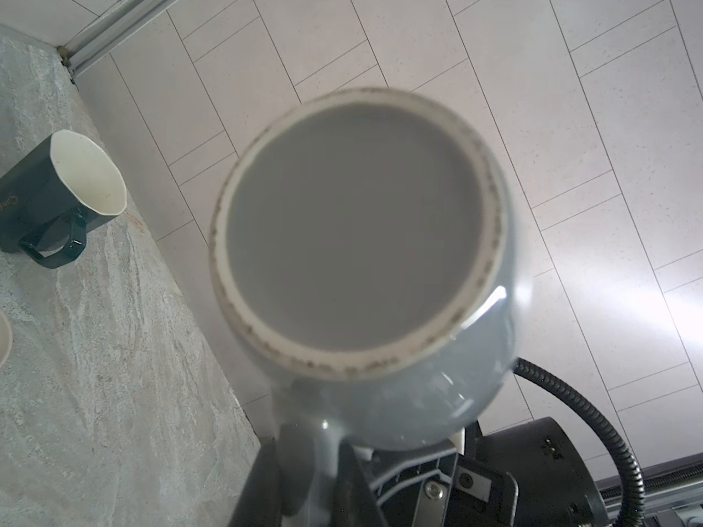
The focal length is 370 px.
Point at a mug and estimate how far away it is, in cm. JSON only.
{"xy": [57, 195], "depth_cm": 31.8}
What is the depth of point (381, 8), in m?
0.560
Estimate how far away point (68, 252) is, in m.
0.320
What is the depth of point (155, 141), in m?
0.648
